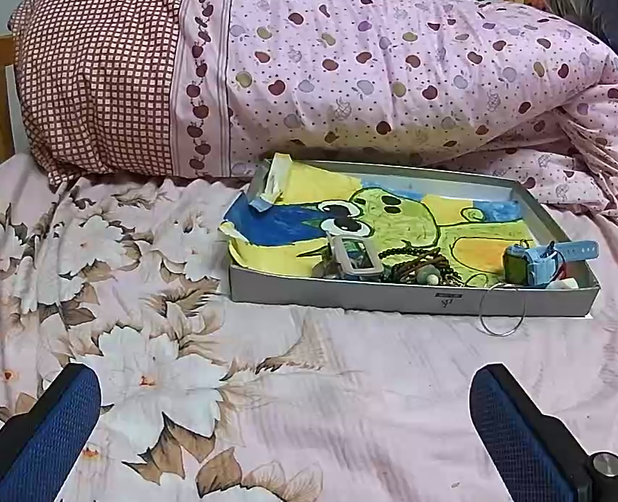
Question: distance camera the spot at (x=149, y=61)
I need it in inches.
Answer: 18.8 in.

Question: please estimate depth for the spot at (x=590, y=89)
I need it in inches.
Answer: 19.9 in.

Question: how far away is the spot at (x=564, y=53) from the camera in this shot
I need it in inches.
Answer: 18.8 in.

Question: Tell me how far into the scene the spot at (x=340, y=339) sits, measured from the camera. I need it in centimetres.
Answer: 33.3 cm.

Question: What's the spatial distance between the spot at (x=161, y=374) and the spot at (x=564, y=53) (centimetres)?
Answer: 59.2 cm.

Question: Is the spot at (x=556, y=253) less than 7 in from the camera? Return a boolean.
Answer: False

